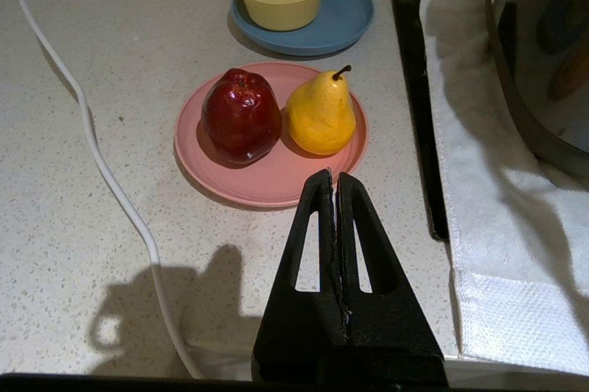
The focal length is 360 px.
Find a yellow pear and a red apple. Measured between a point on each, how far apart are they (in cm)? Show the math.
Yellow pear: at (319, 105), depth ≈ 31.0 cm
Red apple: at (240, 116), depth ≈ 28.8 cm
Offset across the image ≈ 6.6 cm
Depth offset = 31.0 − 28.8 = 2.2 cm
Distance = √(offset across the image² + depth offset²) = √(6.6² + 2.2²) = 7.0 cm
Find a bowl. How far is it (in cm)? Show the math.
Pixel: (282, 14)
Edges: (249, 14), (316, 14)
Span in pixels = 316 − 249 = 67 px
True span ≈ 8.3 cm
Depth = focal length × true span / span in pixels = 360 × 8.3 / 67 = 44.6 cm
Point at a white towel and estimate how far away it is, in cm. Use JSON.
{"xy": [548, 229], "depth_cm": 31.5}
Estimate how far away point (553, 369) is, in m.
0.26
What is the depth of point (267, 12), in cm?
42.1
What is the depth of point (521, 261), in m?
0.30
